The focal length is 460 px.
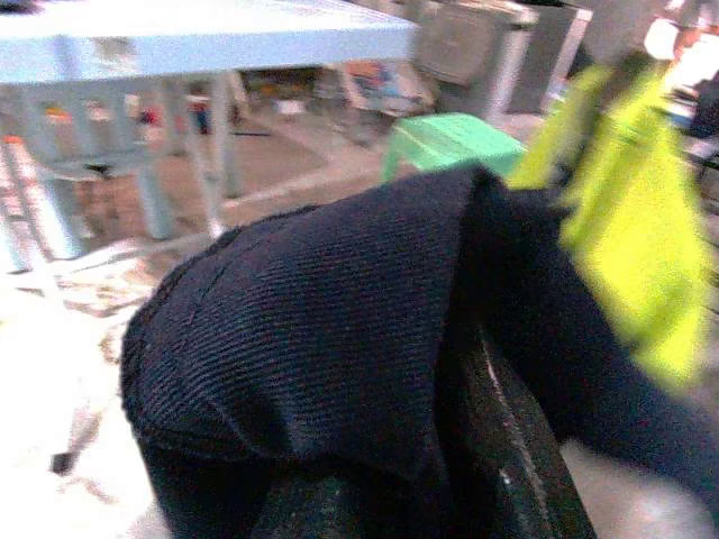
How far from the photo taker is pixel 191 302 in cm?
7.2

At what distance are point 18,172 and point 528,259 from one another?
1066 millimetres

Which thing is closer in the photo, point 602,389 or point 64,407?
point 602,389

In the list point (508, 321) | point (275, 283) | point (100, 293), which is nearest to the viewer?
point (275, 283)

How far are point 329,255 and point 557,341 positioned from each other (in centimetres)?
5.2

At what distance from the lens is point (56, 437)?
34.49 inches

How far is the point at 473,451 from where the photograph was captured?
63mm

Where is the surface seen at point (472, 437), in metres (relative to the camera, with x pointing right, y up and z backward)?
(0.016, -0.024, -0.064)

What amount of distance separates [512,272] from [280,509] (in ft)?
0.175

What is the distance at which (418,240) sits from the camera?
0.201ft

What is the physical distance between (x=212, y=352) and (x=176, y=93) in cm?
107.8

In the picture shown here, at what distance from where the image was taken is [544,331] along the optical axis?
3.39 inches

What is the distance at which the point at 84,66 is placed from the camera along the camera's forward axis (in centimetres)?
40.8

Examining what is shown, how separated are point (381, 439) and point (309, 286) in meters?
0.022

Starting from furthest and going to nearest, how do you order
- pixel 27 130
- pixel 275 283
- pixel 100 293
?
pixel 100 293 > pixel 27 130 > pixel 275 283

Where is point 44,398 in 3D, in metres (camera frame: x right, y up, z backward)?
(-0.659, -0.278, -0.938)

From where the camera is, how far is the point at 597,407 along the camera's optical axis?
0.307ft

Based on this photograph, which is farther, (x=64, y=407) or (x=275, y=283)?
(x=64, y=407)

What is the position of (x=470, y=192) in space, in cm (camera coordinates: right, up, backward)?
(1.7, 1.1, -6.8)

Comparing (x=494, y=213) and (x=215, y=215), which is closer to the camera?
(x=494, y=213)

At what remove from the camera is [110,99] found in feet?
3.040

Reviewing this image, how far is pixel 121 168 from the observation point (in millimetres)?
968

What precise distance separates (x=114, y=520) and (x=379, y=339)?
3.074 ft
